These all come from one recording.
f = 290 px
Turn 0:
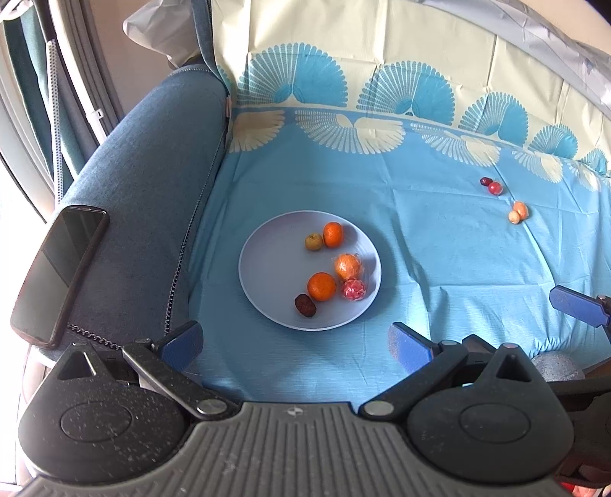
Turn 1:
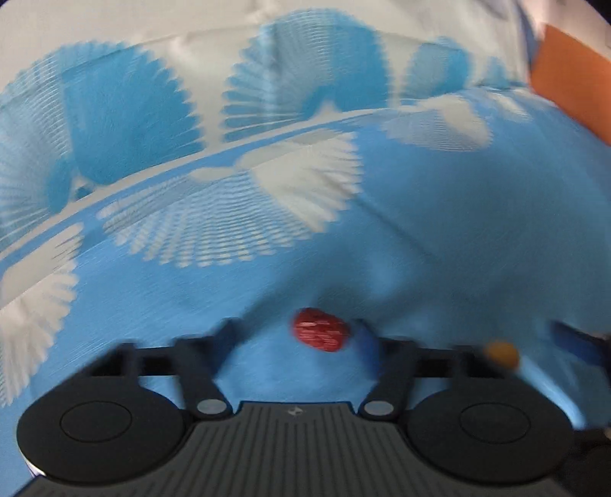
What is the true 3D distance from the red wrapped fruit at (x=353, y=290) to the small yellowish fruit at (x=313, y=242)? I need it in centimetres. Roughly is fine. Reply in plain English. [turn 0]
The vector from the red wrapped fruit at (x=353, y=290) to the small yellowish fruit at (x=313, y=242) has a length of 10 centimeters.
